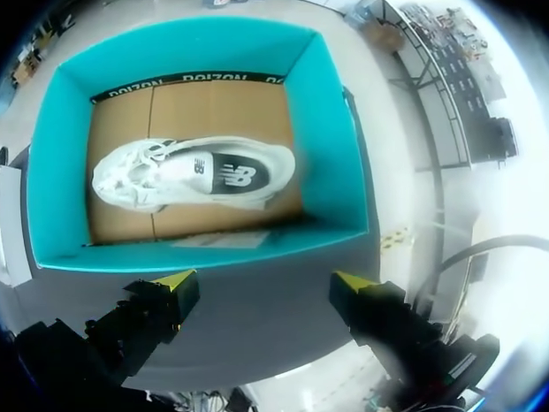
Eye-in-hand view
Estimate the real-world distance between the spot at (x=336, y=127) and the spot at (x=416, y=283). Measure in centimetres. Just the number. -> 256.4
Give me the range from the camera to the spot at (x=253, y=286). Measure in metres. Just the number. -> 0.305
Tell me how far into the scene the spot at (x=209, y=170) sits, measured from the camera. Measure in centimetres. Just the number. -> 19.9
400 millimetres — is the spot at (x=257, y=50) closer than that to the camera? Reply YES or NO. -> YES
